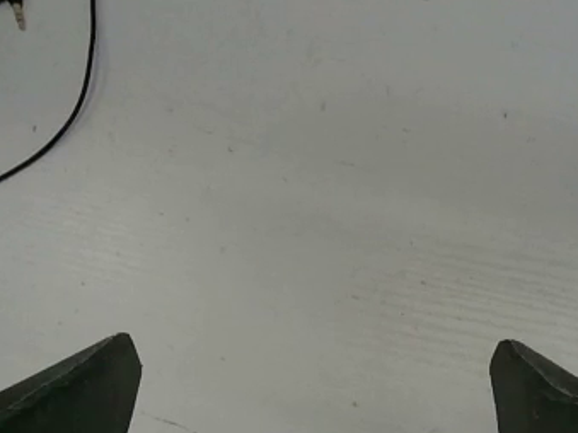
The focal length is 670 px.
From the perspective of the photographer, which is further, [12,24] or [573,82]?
[12,24]

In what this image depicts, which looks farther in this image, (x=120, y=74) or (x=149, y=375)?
(x=120, y=74)

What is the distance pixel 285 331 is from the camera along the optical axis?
0.290 metres

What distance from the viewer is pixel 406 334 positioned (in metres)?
0.274

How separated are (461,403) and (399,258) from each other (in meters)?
0.066

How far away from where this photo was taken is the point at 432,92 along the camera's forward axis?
0.983 feet

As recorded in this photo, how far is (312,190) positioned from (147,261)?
0.085m

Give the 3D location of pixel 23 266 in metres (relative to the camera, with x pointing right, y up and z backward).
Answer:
(-0.131, -0.026, -0.340)

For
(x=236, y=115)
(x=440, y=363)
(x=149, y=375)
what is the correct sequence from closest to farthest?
1. (x=440, y=363)
2. (x=149, y=375)
3. (x=236, y=115)

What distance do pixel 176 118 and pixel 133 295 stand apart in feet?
0.290

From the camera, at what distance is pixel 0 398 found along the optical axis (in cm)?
10.6

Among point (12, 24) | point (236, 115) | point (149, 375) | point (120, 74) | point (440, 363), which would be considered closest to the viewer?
point (440, 363)

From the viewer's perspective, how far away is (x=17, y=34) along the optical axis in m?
0.380

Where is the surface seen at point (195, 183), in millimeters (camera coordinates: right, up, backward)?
(-44, 15, -323)

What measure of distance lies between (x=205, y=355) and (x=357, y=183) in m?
0.102

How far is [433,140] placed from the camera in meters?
0.294

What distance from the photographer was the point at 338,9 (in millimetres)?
325

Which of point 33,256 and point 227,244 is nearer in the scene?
point 227,244

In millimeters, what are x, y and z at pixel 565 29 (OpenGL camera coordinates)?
(120, 81, -289)

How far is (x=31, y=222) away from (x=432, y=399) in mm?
216

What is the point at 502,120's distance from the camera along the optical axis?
0.941 ft

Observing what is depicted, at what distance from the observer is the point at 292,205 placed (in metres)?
0.305

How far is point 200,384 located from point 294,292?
5.9 cm
